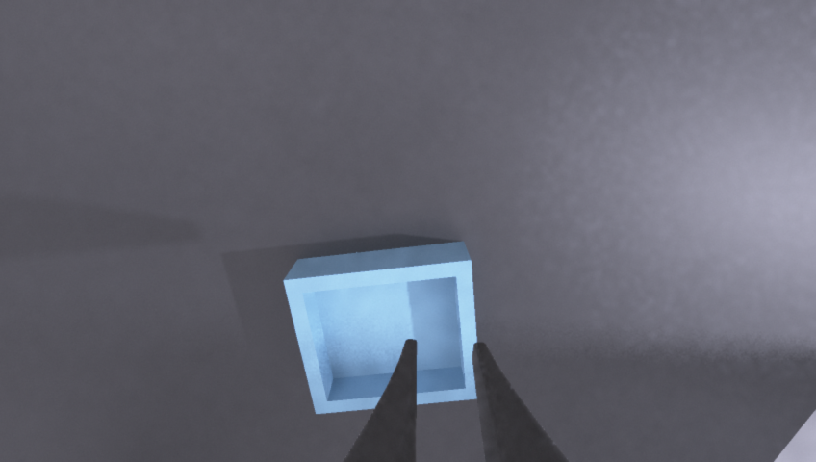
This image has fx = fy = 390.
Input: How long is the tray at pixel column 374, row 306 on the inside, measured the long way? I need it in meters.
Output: 0.060 meters.
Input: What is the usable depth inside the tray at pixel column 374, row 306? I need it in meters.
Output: 0.015 meters.
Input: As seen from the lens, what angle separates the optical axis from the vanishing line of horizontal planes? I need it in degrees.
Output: 71 degrees.
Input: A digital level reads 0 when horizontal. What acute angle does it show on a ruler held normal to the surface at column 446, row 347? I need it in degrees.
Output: 90 degrees.
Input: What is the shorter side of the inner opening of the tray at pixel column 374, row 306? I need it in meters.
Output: 0.053 meters.
